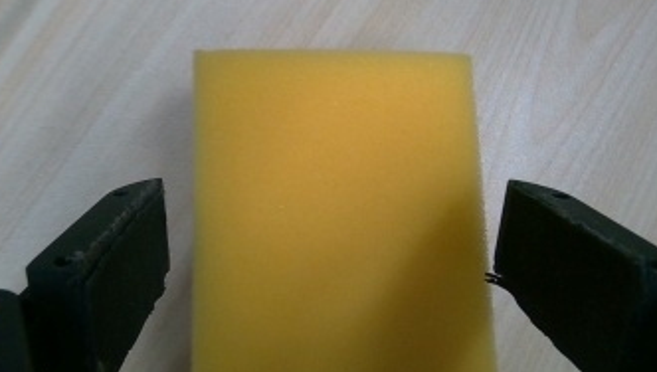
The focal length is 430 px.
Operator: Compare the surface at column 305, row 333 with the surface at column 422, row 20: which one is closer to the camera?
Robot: the surface at column 305, row 333
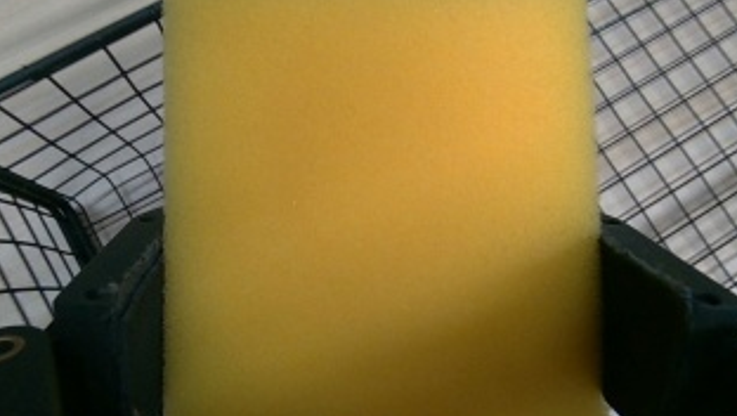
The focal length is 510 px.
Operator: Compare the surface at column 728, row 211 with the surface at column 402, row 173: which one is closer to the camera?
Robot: the surface at column 402, row 173
